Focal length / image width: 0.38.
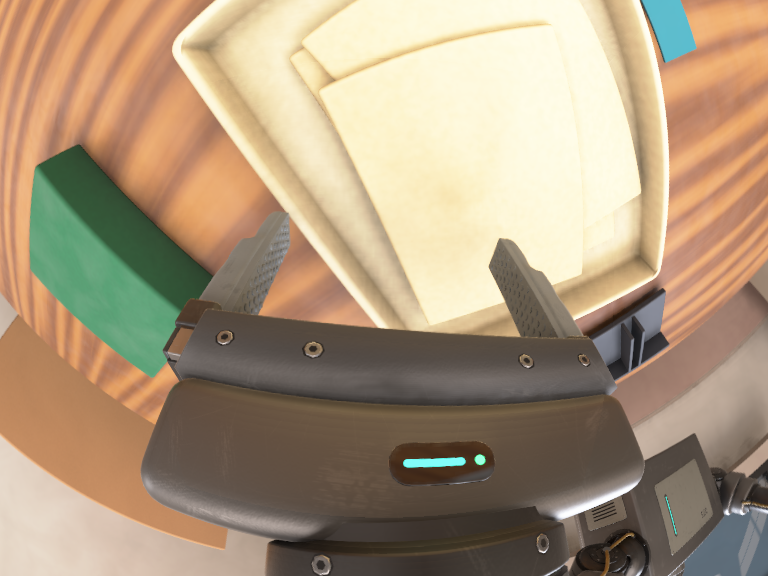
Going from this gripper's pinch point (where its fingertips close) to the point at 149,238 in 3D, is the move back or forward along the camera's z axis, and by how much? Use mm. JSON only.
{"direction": "forward", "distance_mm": 27}

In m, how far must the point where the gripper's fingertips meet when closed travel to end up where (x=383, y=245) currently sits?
0.060

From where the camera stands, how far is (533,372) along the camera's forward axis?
0.062 meters

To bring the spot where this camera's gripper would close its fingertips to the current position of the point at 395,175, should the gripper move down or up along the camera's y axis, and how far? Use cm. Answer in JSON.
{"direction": "up", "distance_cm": 3.8}

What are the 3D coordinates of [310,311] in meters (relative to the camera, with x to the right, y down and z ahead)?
(-0.065, 0.021, 0.253)

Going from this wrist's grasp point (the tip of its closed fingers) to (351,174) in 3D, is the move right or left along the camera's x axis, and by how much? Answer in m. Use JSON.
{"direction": "left", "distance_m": 0.027}

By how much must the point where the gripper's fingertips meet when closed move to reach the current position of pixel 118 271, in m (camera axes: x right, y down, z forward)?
(-0.201, 0.013, 0.001)

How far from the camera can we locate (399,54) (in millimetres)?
119

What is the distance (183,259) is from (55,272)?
152mm

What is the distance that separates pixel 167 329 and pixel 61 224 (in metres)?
0.129

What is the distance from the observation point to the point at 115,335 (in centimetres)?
19.8

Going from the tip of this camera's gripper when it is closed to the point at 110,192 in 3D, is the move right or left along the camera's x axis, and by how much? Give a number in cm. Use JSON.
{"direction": "left", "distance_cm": 22.6}

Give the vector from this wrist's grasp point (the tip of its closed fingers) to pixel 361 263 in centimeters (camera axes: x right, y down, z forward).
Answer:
(-2.3, 0.7, 6.5)

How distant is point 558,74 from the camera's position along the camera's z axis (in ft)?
0.373

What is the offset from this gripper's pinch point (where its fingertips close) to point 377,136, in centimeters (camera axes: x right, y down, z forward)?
(-1.0, -5.6, -0.7)

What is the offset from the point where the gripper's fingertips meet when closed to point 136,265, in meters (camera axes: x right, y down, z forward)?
(-0.186, 0.009, 0.009)

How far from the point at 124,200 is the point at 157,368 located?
167mm

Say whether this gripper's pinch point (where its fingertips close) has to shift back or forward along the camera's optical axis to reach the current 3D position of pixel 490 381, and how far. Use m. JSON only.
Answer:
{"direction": "back", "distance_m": 0.091}

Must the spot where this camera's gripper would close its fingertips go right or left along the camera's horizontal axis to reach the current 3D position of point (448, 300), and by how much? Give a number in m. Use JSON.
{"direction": "right", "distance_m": 0.043}

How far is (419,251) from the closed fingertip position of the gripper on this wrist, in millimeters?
44
